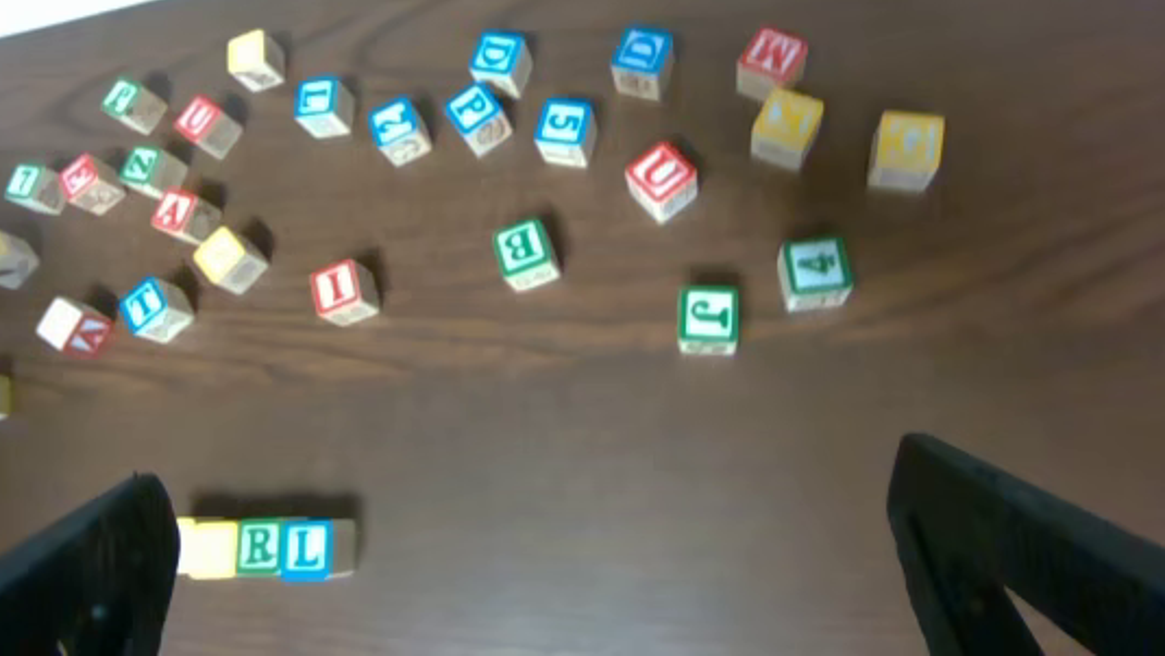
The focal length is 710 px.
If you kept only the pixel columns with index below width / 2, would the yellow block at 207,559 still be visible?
Yes.
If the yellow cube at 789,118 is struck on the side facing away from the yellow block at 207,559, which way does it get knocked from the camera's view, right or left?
Left.
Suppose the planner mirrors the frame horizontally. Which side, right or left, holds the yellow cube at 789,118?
Left.
